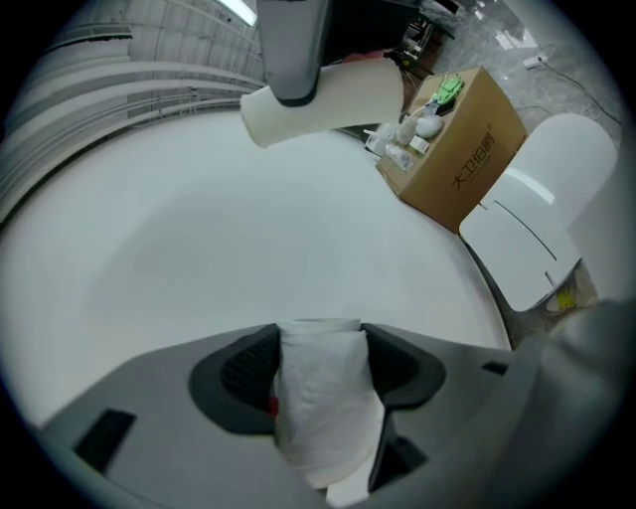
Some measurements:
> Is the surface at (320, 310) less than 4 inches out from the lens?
no
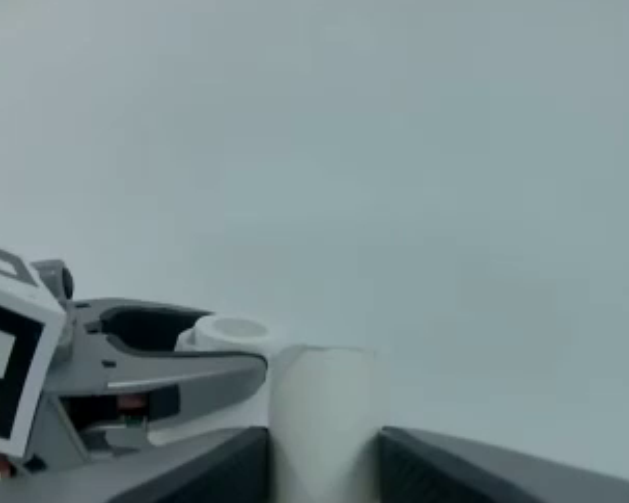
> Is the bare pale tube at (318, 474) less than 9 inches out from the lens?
yes
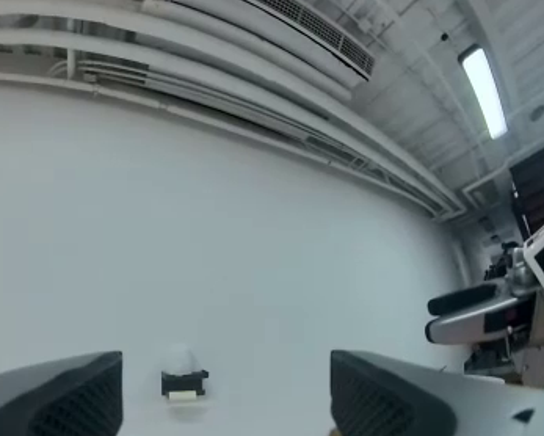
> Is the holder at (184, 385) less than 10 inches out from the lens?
no
